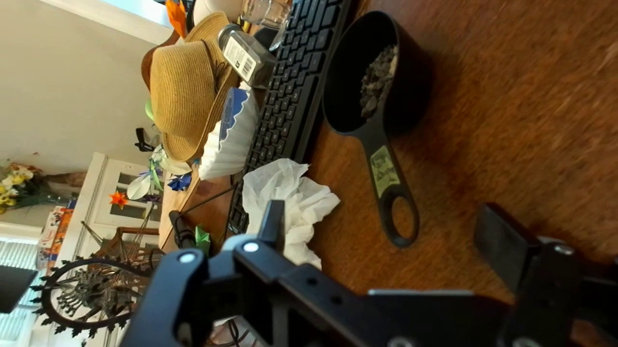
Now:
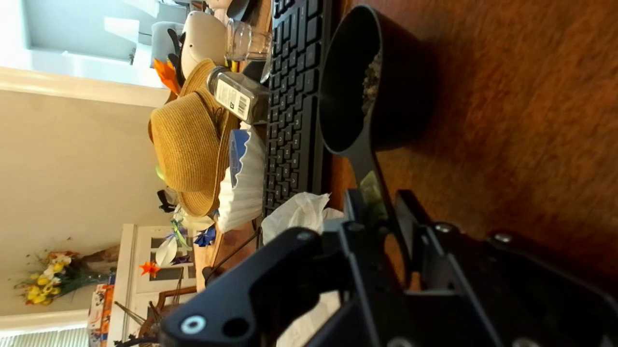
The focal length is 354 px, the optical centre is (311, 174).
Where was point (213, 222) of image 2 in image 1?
[190, 170]
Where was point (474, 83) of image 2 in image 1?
[446, 101]
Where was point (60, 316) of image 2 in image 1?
[11, 228]
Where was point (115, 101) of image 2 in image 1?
[113, 27]
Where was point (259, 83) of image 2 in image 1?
[268, 50]
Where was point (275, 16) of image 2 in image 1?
out of view
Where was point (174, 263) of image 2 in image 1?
[143, 199]
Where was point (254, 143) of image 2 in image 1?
[250, 105]
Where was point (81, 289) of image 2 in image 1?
[38, 207]
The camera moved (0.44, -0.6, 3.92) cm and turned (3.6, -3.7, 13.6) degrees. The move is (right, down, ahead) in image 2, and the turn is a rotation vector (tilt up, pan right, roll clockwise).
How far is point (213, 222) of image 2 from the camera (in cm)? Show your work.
Match in image 1: (190, 170)
Lens distortion: small
Corrected for the turn = (190, 170) rotated by (-3.6, 3.7, -13.6) degrees = (219, 217)
Shift in x = 219 − 213 = 6 px, too small to triangulate
Depth by eye ≈ 79.4 cm
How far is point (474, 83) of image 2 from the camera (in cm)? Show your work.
Match in image 1: (446, 101)
Lens distortion: small
Corrected for the turn = (446, 101) rotated by (-3.6, 3.7, -13.6) degrees = (452, 90)
Shift in x = 452 − 474 = -22 px
Pixels from centre = 452 − 311 = 141 px
Depth = (focal length × move right − pixels from centre × move ahead) / shift = (354 × 0.44 − 141 × 3.92) / (-22) = (155.76 − 552.72) / (-22) = -396.96 / (-22) = 18.0 cm
